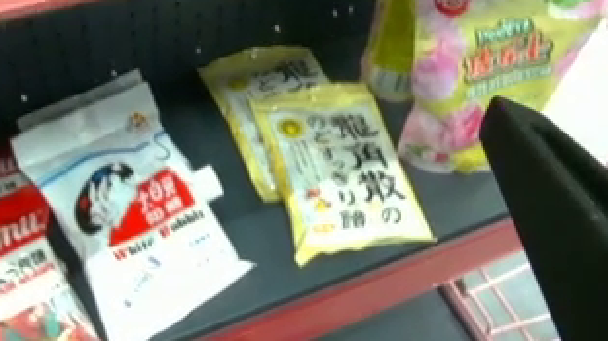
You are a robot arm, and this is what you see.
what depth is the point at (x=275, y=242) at 23.3 inches
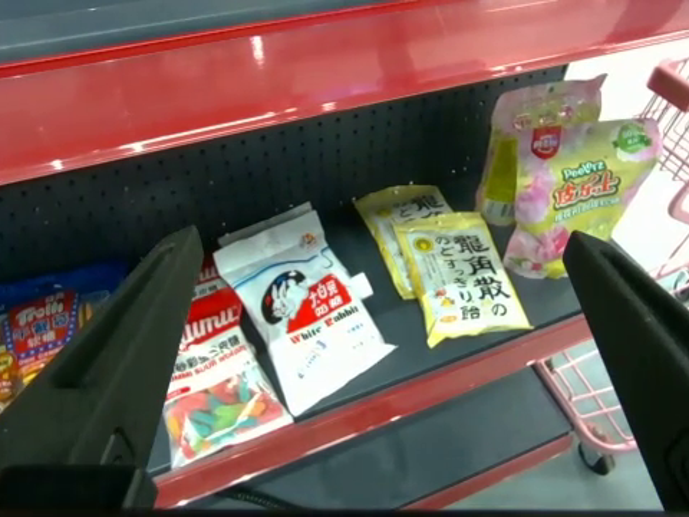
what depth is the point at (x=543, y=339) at 23.1 inches
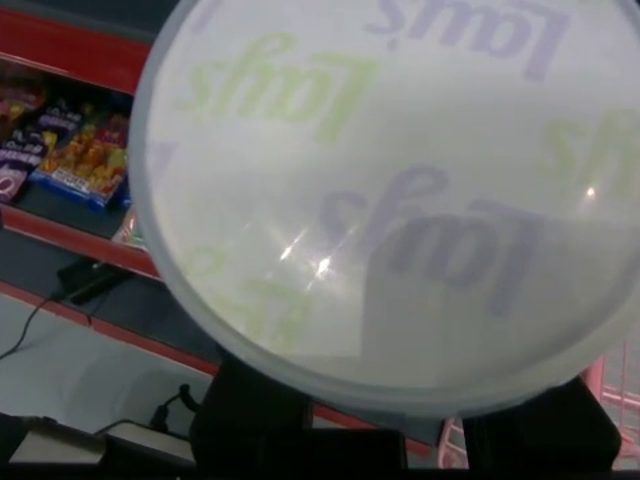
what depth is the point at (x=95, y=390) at 44.1 inches
